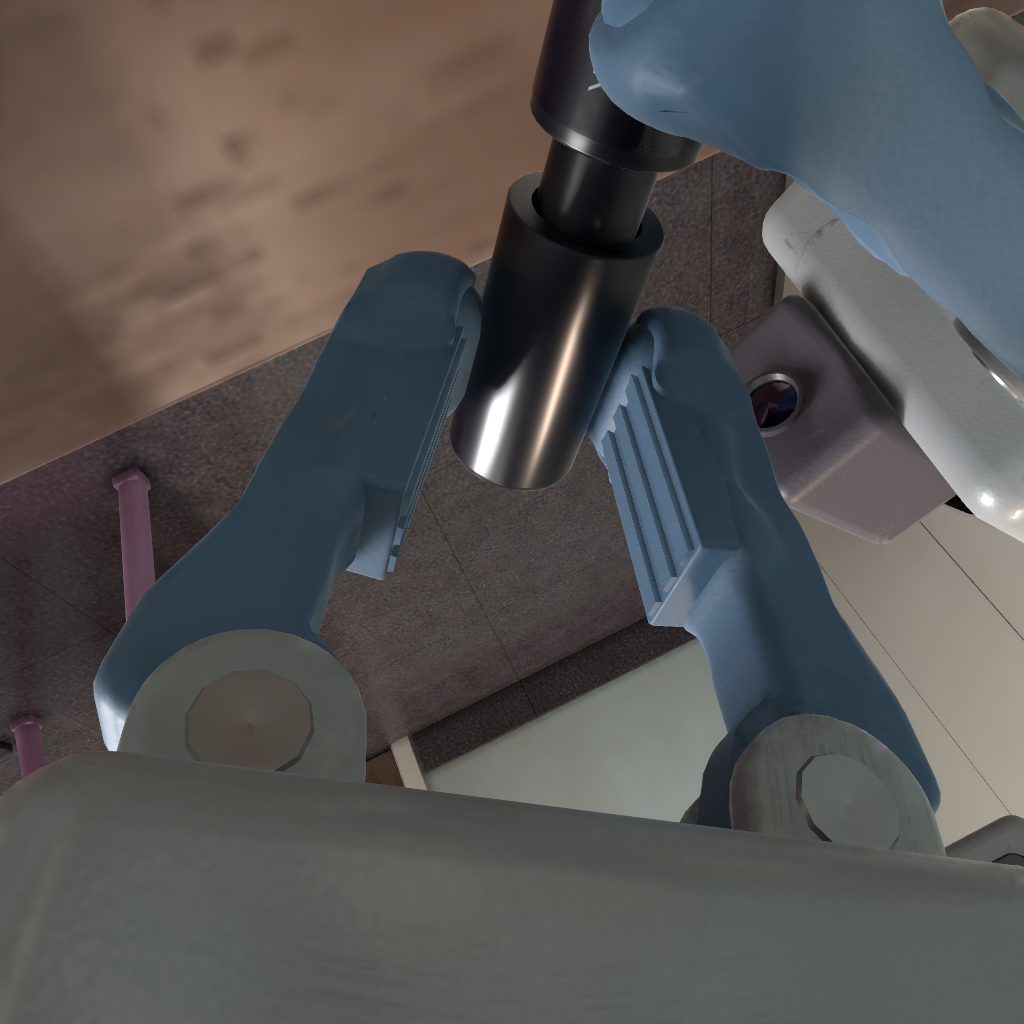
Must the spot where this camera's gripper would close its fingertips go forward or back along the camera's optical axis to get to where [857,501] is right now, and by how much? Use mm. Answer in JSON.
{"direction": "forward", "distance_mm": 18}

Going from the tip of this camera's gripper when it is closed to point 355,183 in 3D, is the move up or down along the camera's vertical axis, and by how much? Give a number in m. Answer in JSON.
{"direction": "up", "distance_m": 0.046}

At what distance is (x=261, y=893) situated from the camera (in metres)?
0.043

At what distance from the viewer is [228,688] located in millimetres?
66

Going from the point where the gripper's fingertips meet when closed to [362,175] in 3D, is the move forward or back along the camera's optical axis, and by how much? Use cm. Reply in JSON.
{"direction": "forward", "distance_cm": 5.8}

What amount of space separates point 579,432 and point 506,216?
0.032 m

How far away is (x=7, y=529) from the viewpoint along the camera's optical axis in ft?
4.067

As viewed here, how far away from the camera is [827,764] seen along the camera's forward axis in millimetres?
75

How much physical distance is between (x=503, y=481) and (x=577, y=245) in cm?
3.8

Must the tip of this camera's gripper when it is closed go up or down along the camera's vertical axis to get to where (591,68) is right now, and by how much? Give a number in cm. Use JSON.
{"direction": "up", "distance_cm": 2.0}

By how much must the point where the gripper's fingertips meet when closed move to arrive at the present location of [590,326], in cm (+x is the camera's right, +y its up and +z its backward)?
(0.6, -0.1, 1.8)

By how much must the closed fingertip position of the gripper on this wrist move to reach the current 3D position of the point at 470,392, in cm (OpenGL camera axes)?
(-0.9, -0.6, 0.4)

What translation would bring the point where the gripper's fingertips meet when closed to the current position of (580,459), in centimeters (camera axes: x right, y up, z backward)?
(13.3, 8.2, -158.1)

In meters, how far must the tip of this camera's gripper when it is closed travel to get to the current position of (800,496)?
0.048

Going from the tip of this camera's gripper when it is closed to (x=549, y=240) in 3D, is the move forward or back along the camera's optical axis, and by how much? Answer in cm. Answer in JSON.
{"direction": "back", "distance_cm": 2.5}

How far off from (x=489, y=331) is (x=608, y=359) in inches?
0.62

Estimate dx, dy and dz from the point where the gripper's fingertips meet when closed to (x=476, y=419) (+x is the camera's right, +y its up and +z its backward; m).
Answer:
(-0.009, -0.010, 0.003)

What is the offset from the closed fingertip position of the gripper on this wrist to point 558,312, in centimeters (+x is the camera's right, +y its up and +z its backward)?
(0.2, 0.1, 2.0)

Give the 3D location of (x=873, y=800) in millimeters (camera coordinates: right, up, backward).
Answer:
(31, -25, -73)

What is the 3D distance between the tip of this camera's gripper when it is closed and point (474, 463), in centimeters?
1.8
